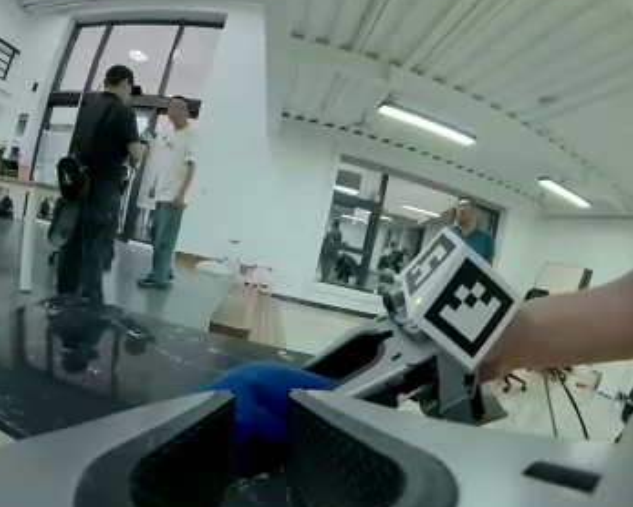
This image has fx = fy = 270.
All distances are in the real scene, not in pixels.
distance between point (265,314) and point (17,312): 3.04 m
camera-to-point (436,225) distance: 5.31 m
point (436,225) to point (376,82) straight line: 3.36 m
proximity winner point (17,312) vs point (252,192): point (17,312)
point (265,314) distance from viewpoint: 3.22 m
